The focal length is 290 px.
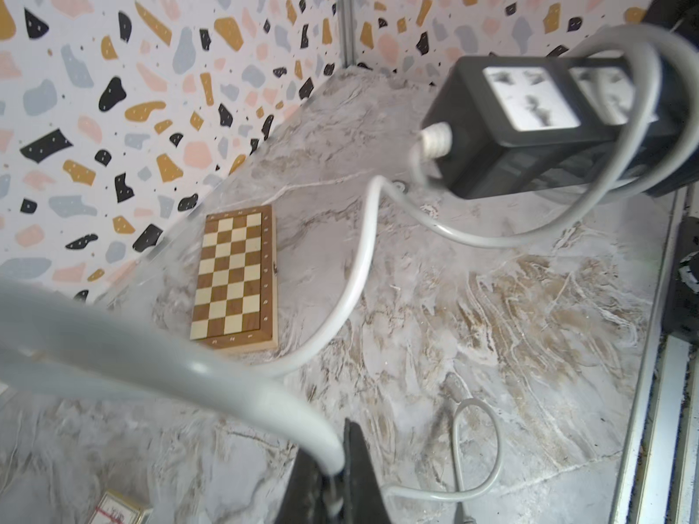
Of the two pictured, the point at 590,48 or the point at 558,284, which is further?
the point at 558,284

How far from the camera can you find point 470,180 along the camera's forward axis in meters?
0.13

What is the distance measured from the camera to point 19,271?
0.38m

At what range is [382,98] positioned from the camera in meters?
0.72

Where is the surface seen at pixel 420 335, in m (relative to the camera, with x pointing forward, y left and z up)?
(0.419, -0.099, -0.098)

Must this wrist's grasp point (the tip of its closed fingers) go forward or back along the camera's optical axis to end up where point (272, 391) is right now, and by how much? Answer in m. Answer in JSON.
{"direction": "back", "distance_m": 0.036}

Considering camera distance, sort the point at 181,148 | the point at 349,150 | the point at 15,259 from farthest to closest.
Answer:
the point at 349,150, the point at 181,148, the point at 15,259

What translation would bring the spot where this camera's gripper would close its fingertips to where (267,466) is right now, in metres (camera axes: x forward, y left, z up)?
(0.253, 0.096, -0.180)

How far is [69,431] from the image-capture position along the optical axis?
377mm

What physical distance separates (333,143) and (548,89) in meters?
0.56

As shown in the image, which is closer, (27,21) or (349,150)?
(27,21)

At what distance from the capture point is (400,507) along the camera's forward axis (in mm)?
322

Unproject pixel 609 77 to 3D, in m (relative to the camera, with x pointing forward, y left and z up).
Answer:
(0.147, -0.121, 0.081)

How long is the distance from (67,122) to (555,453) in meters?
0.72

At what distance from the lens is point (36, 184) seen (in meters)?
0.37

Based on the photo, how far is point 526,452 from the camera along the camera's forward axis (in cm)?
34.2

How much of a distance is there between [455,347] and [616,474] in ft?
0.65

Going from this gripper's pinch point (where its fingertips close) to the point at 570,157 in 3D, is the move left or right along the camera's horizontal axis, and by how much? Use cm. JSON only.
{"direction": "right", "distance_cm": 10.1}

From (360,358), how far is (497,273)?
0.24 meters

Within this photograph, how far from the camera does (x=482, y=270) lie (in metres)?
0.46

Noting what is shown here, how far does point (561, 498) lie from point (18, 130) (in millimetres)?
745

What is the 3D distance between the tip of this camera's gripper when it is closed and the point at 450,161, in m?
0.12

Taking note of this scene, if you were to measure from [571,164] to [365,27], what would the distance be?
30.27 inches

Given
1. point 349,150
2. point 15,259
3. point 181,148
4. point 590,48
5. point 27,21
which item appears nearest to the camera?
point 590,48

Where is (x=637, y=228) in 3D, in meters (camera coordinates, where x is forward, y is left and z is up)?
(0.485, -0.448, 0.049)

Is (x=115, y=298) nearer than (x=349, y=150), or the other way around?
(x=115, y=298)

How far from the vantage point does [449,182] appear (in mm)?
138
